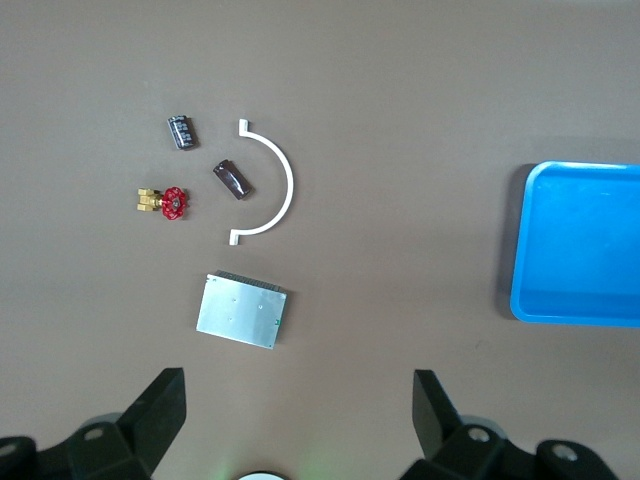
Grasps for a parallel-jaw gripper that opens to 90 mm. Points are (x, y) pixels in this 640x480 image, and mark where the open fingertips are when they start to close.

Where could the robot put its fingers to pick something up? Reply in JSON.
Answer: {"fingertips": [[157, 202], [196, 202]]}

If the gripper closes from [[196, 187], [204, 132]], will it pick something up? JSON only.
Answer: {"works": false, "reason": "misses"}

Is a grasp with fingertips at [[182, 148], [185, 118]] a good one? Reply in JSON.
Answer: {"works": false, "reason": "finger_hits_object"}

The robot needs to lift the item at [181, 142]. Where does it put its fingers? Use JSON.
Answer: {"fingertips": [[170, 137], [197, 129]]}

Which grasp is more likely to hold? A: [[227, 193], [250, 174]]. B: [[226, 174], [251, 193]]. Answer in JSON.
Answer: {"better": "A", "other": "finger_hits_object"}

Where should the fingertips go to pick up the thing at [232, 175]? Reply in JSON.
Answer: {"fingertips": [[223, 189], [246, 169]]}

